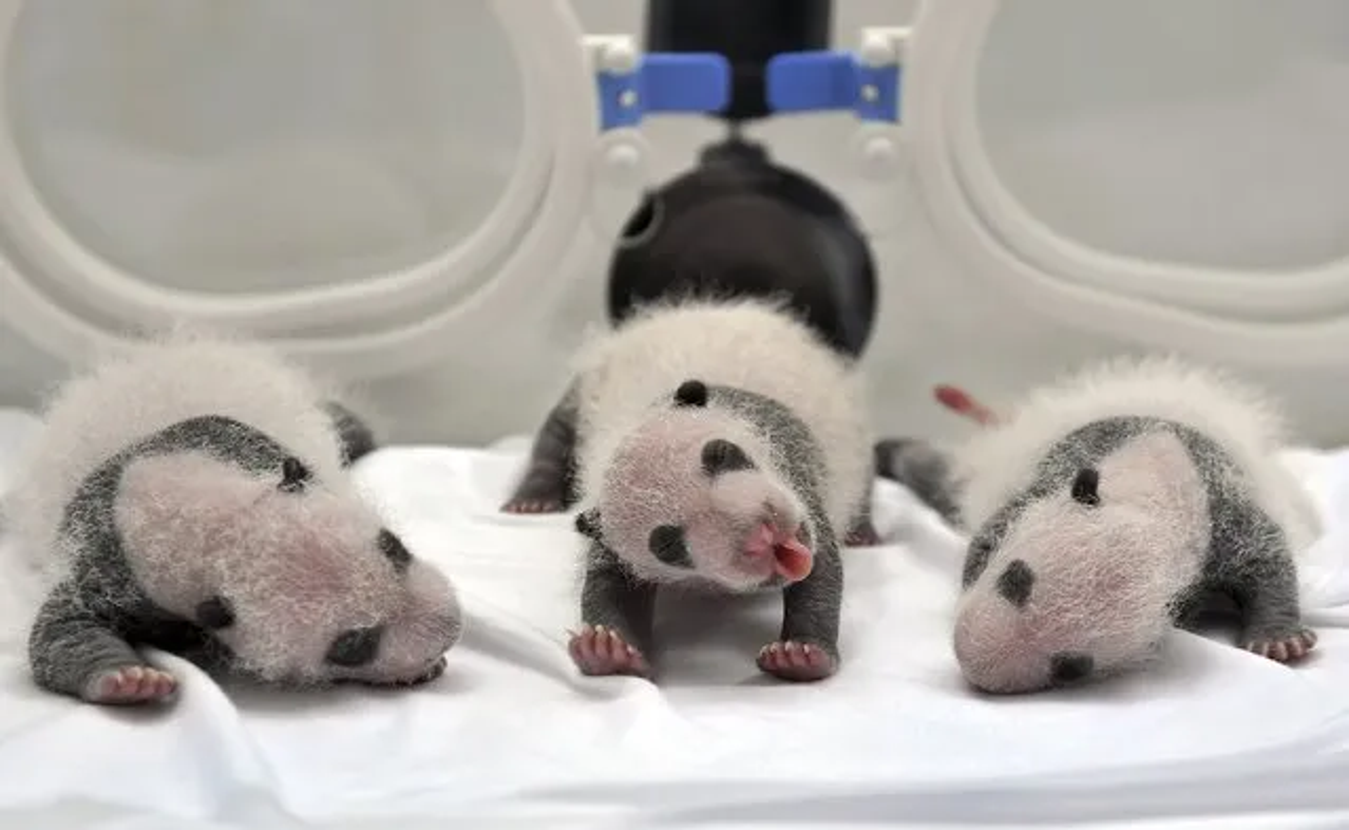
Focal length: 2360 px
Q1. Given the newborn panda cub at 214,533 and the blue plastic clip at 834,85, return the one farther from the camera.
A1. That would be the blue plastic clip.

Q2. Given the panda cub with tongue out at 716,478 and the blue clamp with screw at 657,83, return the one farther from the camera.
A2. That would be the blue clamp with screw.

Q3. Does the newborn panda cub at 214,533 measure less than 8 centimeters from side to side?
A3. No.

